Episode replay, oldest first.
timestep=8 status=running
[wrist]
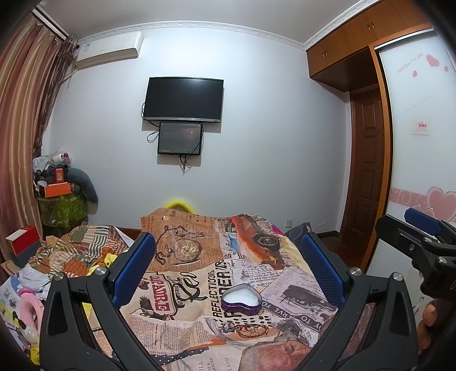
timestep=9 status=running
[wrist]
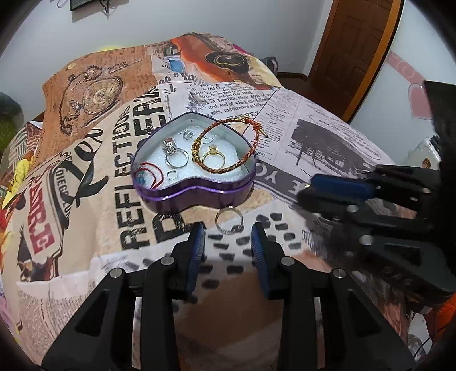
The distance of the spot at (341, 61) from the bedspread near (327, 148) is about 1.9 meters.
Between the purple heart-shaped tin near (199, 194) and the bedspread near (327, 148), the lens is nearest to the purple heart-shaped tin.
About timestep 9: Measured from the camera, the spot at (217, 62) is 0.5 meters away.
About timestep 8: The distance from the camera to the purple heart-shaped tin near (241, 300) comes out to 0.4 meters.
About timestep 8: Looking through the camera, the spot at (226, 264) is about 0.6 meters away.
